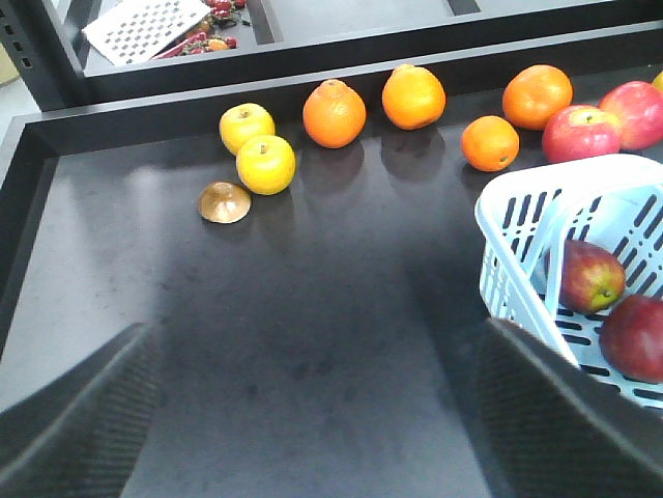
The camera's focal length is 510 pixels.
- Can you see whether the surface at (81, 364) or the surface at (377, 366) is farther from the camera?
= surface at (377, 366)
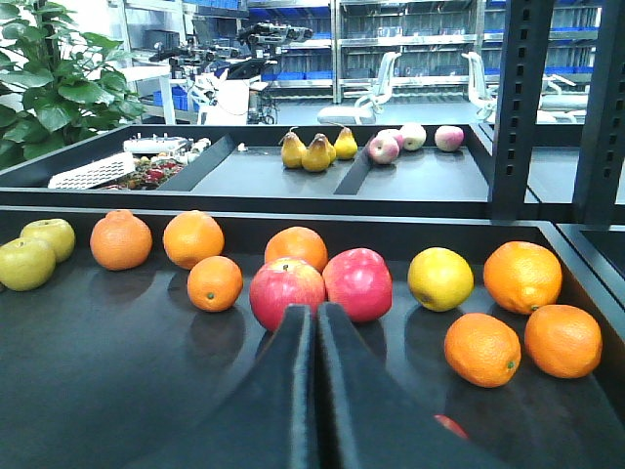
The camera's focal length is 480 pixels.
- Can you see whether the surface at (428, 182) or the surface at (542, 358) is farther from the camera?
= surface at (428, 182)
